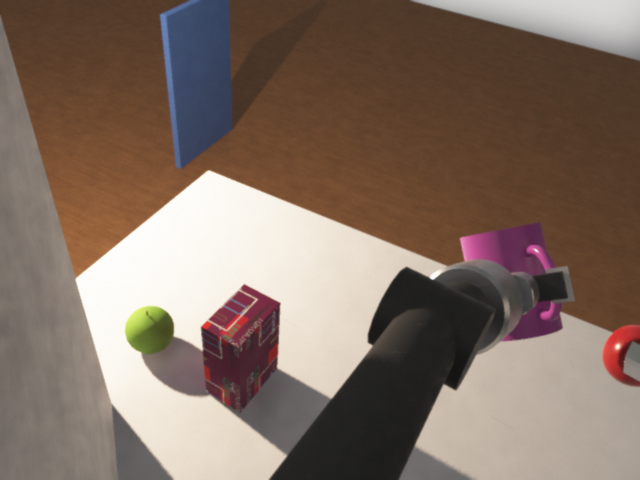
Q1. Distance of pixel (362, 21) from the lens? Give it in centimeters. Return JSON.
A1. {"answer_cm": 436.4}

Q2. Pixel (235, 409) from the box @ (241, 346), distance? Give it in centimeters. Return JSON.
A2. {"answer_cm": 15.3}

Q3. in the picture how much farther away pixel (153, 82) is than pixel (170, 322)
Give it in centimeters. Return JSON.
A3. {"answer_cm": 252.0}

Q4. What distance separates the box @ (241, 346) from the camera? Give it in centimeters. Return JSON.
A4. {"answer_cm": 77.3}

Q5. For this image, is pixel (446, 235) less than 200 cm away from the camera? Return JSON.
A5. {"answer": false}

Q6. So how far away from us is pixel (259, 333) in this picture? Give it in centimeters. Return JSON.
A6. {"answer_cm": 81.0}

Q7. What distance separates pixel (153, 82) from pixel (277, 330)? Give it in centimeters. Return JSON.
A7. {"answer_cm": 292.8}

